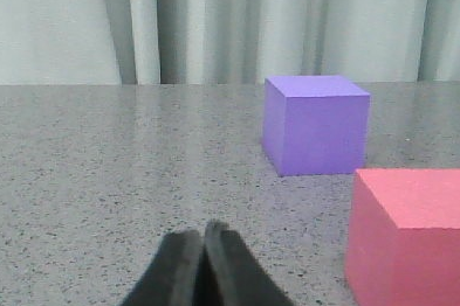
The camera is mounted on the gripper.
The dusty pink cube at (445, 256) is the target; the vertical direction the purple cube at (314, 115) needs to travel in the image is down.
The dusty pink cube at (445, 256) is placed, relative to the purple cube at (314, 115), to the right in this shot.
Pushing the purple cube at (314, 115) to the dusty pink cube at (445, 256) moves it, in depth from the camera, closer
